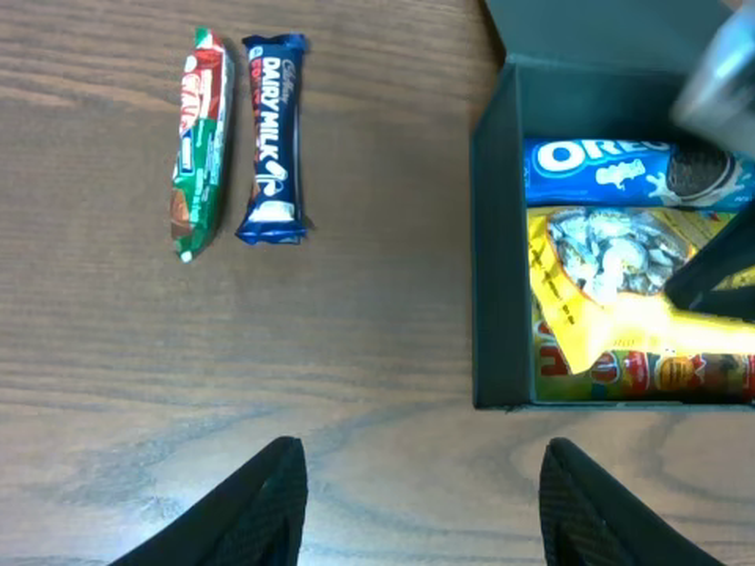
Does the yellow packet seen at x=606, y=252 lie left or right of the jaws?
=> Right.
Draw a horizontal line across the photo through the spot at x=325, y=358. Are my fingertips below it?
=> Yep.
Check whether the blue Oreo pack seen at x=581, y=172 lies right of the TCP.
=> yep
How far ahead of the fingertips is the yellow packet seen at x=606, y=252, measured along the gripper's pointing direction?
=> It's 189 mm.
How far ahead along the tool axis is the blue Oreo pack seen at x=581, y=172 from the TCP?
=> 230 mm along the approach axis.
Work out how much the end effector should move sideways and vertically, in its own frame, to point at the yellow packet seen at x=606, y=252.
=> Move 103 mm to the right and 35 mm down.
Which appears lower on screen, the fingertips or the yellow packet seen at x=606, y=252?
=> The fingertips are lower in the frame.
